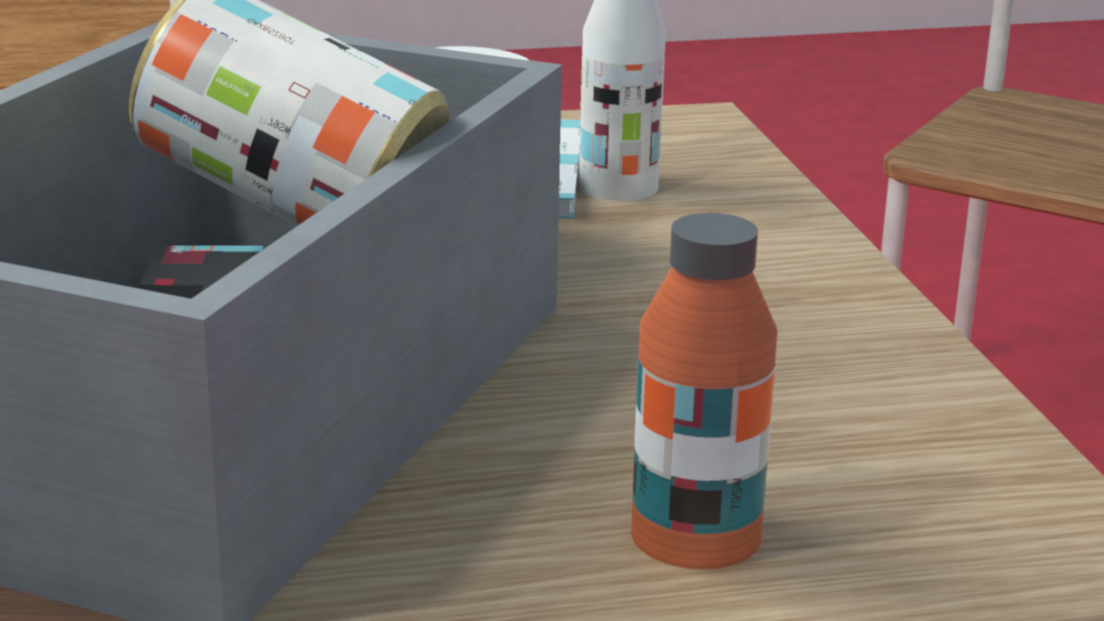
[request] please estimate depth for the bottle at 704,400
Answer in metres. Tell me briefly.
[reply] I'd estimate 0.625 m.
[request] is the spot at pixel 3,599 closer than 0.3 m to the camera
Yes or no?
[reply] No
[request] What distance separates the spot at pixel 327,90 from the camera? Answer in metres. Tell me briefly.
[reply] I'd estimate 0.694 m.
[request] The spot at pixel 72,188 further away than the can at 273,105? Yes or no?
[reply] Yes
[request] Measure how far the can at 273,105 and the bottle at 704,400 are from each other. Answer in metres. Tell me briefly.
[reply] Just about 0.205 m.
